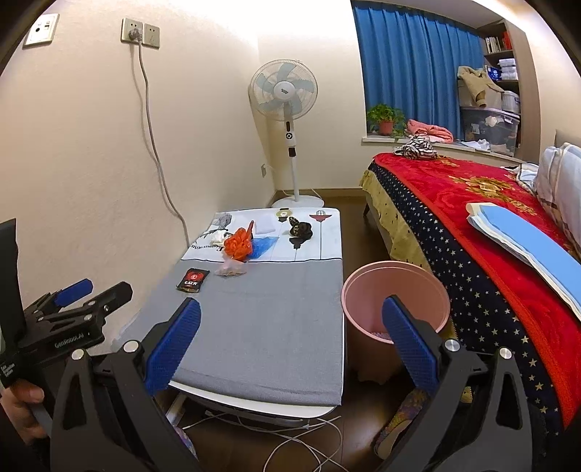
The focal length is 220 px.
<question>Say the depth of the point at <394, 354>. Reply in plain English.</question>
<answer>Around 35.6 centimeters.</answer>
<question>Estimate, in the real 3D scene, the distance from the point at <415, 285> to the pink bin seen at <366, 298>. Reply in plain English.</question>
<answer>It's about 13.4 centimeters.</answer>
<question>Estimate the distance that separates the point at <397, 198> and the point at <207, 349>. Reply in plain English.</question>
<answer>Roughly 77.0 centimeters in a straight line.</answer>
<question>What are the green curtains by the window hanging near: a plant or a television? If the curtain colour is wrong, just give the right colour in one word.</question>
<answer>Blue</answer>
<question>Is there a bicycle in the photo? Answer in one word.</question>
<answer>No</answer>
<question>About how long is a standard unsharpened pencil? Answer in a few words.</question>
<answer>About 19 centimetres</answer>
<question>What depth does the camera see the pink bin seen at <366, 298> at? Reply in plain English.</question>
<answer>Around 54.6 centimeters.</answer>
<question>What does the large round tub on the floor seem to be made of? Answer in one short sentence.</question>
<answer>It seems to be made of plastic.</answer>
